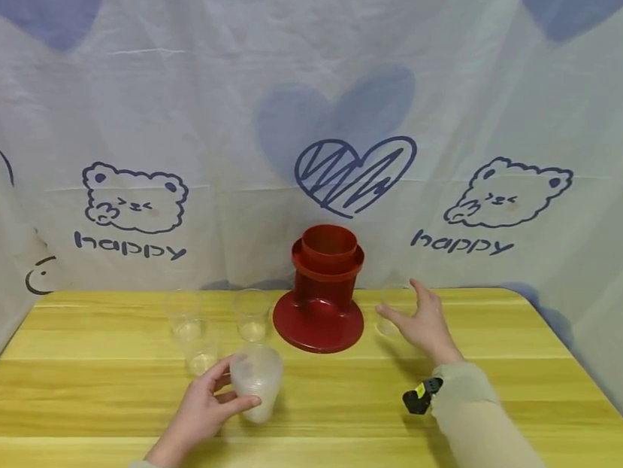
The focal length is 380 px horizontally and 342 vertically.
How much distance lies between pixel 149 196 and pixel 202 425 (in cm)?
38.9

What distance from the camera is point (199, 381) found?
1.597 ft

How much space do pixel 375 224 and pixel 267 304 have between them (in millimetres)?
251

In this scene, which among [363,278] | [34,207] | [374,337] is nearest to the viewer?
[34,207]

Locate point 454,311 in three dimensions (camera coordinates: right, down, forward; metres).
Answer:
(0.271, 0.166, 0.784)

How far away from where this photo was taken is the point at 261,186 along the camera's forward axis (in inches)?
23.54

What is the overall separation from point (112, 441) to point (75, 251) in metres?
0.37

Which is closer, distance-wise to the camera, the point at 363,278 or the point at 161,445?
the point at 161,445

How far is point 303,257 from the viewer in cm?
62.5

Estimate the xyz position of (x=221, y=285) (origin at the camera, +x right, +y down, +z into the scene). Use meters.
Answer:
(-0.191, 0.122, 0.777)

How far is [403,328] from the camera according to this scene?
59.6 cm

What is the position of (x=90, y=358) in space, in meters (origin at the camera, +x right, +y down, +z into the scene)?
(-0.384, 0.242, 0.607)

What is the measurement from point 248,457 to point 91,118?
57.4 cm

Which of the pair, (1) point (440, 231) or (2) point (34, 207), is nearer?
(2) point (34, 207)

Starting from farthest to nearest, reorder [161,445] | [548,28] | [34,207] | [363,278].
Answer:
[363,278], [34,207], [548,28], [161,445]

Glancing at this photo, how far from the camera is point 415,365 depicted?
677 millimetres

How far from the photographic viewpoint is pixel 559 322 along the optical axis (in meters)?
0.78

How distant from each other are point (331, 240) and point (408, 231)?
176 mm

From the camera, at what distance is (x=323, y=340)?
741 mm

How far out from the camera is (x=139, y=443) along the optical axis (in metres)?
0.51

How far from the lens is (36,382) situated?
55.8cm

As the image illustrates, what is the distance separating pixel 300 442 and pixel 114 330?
0.40m

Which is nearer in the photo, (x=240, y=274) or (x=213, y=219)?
(x=213, y=219)
